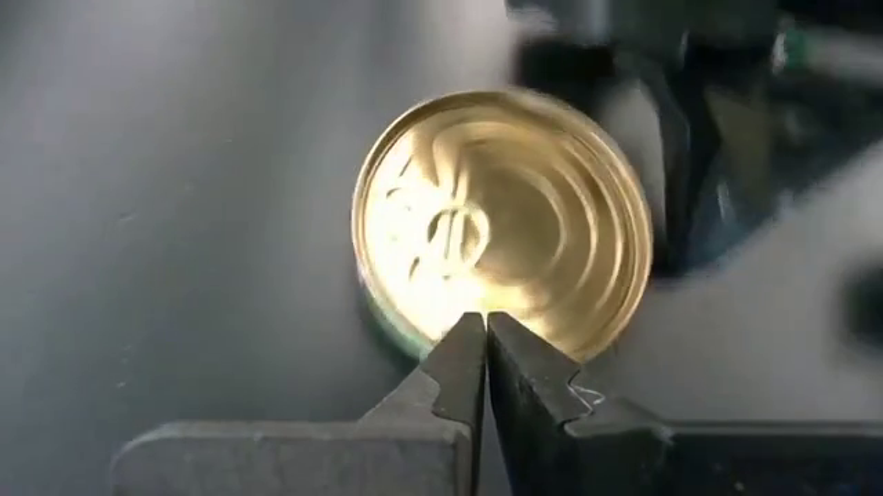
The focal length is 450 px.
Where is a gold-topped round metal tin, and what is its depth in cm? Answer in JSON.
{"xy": [501, 215], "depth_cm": 13.1}
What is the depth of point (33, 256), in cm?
13.1
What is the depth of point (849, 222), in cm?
19.3
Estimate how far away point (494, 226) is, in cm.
13.0
